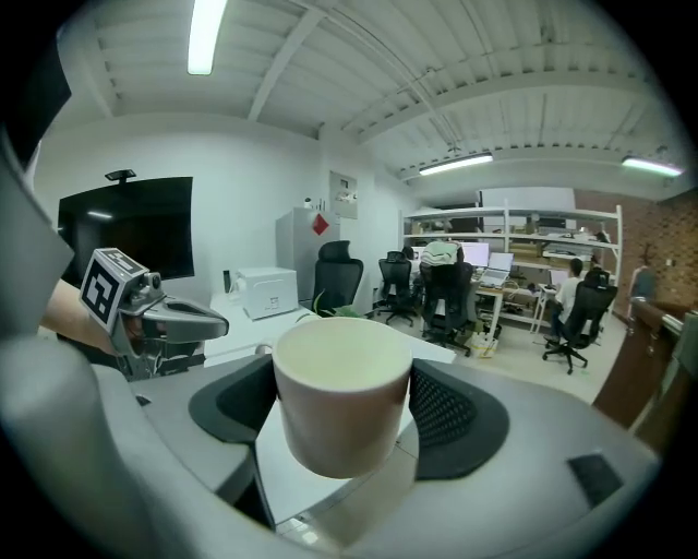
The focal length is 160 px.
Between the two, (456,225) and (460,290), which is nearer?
(460,290)

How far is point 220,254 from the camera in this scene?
4.643ft

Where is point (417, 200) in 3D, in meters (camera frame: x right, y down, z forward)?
(1.895, -1.975, 3.765)

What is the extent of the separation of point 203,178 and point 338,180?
5.078ft

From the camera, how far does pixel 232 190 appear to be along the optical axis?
1.397m

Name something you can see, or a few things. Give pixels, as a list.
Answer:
- cup (340, 377)

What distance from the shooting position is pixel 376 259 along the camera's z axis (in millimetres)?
2780

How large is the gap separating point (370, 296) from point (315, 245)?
1541 millimetres

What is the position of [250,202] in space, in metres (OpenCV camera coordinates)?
(-0.979, -0.801, 1.532)

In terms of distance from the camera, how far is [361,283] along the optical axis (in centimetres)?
251.8

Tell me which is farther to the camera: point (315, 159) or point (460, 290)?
point (315, 159)

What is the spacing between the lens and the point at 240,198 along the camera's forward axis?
4.794 feet

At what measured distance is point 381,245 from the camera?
2867mm

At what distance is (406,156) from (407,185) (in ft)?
3.090

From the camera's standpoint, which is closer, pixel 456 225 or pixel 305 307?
pixel 305 307

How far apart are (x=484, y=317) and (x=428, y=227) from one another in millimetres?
2188

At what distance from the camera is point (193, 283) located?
1.260 metres

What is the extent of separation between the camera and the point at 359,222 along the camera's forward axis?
7.509 ft
